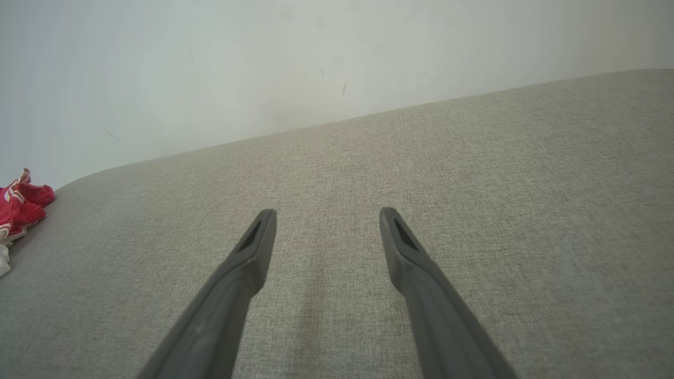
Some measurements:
- Which is further into the scene, the pale wall at 315,63 or the spot at 135,345?
- the pale wall at 315,63
- Work out which of the spot at 519,320 and the spot at 555,150 is closer to the camera.
- the spot at 519,320
- Depth estimate for the spot at 466,122, please.
- 24.4 centimetres
- Is it the case that the spot at 215,179 is closer to the camera than the spot at 485,244? (Y/N)
- N
- Can you tell how far the spot at 457,108 is from the camera?
- 28.1 centimetres
- Taking depth into account, what's the distance between the spot at 135,345 and the pale wall at 315,63?
- 43.1 centimetres
